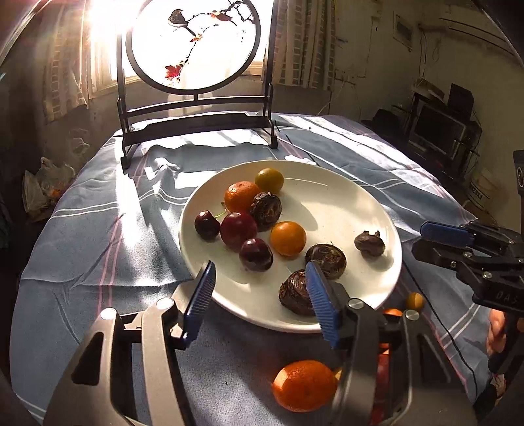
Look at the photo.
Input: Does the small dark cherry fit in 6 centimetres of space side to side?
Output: Yes.
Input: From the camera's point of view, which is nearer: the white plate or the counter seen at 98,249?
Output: The counter.
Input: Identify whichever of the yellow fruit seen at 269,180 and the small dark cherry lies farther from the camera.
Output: The yellow fruit.
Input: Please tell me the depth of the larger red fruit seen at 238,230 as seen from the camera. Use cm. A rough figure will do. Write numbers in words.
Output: Twenty centimetres.
